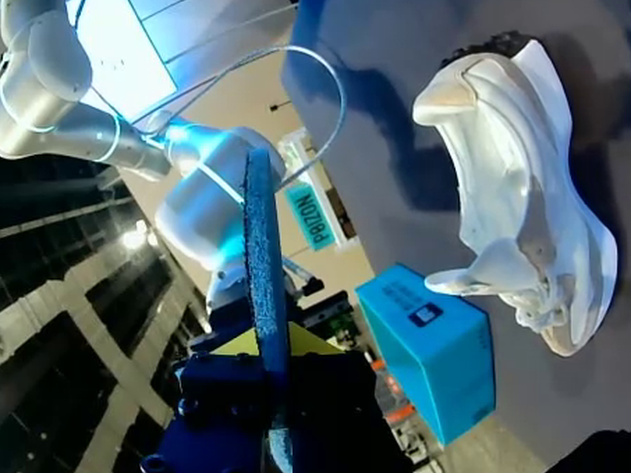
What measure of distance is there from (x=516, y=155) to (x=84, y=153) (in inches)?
23.90

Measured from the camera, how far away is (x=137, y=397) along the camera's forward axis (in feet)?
14.032

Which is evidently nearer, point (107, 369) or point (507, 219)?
point (507, 219)

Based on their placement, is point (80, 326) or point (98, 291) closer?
point (80, 326)

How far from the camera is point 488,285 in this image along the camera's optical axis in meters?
0.162

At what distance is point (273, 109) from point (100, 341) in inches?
194.24

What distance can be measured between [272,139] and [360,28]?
177.6cm

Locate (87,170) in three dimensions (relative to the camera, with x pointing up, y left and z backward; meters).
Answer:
(1.333, 4.830, -4.769)

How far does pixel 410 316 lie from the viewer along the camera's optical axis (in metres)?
0.539

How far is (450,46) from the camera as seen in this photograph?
0.233 m

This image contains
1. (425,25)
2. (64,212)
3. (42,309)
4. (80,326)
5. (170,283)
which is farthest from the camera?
(170,283)

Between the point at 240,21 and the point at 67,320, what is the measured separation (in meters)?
4.959

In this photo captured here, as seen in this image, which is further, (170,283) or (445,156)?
(170,283)

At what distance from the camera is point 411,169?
46.4 centimetres

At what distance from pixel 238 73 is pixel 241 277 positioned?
1.990 m

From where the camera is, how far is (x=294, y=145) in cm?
165.2

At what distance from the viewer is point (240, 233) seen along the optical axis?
355 millimetres

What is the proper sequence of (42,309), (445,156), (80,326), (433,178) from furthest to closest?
(80,326) → (42,309) → (433,178) → (445,156)

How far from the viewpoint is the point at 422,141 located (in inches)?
15.36

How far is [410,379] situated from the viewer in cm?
72.7

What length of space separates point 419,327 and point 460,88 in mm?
436

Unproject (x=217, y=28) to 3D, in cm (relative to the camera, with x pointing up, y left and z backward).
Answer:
(154.8, 68.8, -170.3)

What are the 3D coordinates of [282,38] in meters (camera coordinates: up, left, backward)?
(1.484, 0.213, -1.840)
